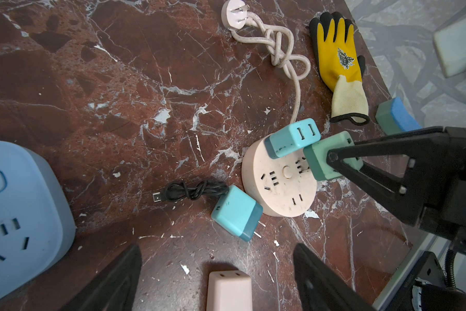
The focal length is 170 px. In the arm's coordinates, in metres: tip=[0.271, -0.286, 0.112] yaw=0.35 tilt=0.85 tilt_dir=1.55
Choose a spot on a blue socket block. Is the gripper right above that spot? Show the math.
Blue socket block: at (238, 212)
Going straight down, the gripper lands at: (179, 234)
Error right in the image ≈ 0.054 m
Error up in the image ≈ 0.021 m
Image right, in the arm's axes = (cos(yaw), sin(yaw)) = (cos(0.35), sin(0.35)) = (0.939, 0.343)
Image up, in the arm's axes = (-sin(yaw), cos(yaw)) = (-0.343, 0.939)
Move = error right · image right + error up · image up = 0.054 · (0.939, 0.343) + 0.021 · (-0.343, 0.939) = (0.044, 0.038) m
Goal = tip + move = (0.271, -0.286) + (0.044, 0.038) = (0.315, -0.248) m
Length of the move = √(0.044² + 0.038²) = 0.058 m
Lined up (within 0.02 m)? 0.058 ≥ 0.02, so no
